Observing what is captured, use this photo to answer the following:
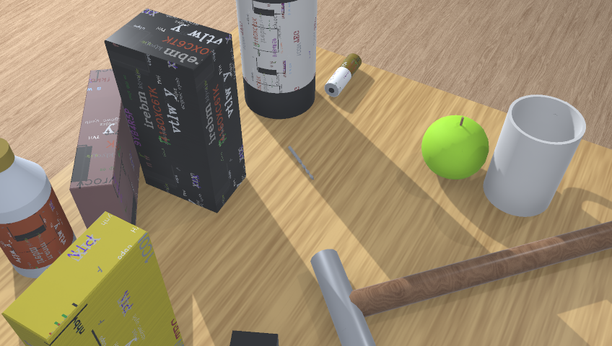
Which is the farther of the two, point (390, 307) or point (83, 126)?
point (83, 126)

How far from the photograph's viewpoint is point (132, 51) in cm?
48.0

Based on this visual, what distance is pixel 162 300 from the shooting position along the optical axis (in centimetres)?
41.5

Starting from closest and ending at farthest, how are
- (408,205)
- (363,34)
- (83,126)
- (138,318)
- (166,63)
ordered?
(138,318), (166,63), (83,126), (408,205), (363,34)

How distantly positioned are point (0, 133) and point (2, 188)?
1.612 meters

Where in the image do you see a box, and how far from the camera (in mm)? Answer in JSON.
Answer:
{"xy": [181, 105], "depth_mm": 498}

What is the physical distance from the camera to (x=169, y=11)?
94.24 inches

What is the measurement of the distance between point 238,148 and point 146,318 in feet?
0.742

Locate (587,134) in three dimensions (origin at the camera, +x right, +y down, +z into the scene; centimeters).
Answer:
(92.7, -12.7, 189.6)

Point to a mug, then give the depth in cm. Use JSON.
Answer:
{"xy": [530, 159], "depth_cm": 53.7}

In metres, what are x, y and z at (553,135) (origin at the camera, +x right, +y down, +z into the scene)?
(0.250, -0.038, 0.584)

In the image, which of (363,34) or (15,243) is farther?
(363,34)

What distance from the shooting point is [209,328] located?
0.505 meters

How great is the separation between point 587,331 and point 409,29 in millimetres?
1946

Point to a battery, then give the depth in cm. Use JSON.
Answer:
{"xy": [343, 75], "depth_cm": 72.0}

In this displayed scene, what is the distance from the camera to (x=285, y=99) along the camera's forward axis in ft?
2.203

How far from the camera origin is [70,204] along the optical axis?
23.65 inches

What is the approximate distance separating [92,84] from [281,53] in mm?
199

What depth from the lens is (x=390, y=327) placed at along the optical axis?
0.507 m

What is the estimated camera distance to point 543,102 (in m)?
0.567
